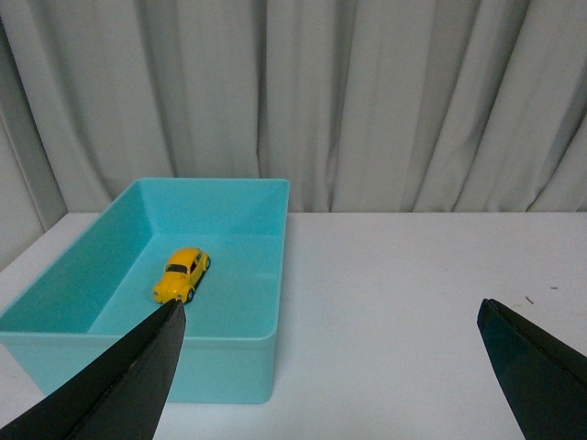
> How much is the distance from the yellow beetle toy at <182, 273> to the spot at <160, 268> (mm)?
97 mm
> Next: depth of the spot at <195, 35> minus depth of the yellow beetle toy at <182, 273>. (Unit: mm)
70 mm
> Which is closer to where the photo was taken from, the spot at <193, 297> or the spot at <526, 424>?
The spot at <526, 424>
> How long would a straight line from the spot at <409, 359> to the spot at <307, 37> be (mm)?
439 mm
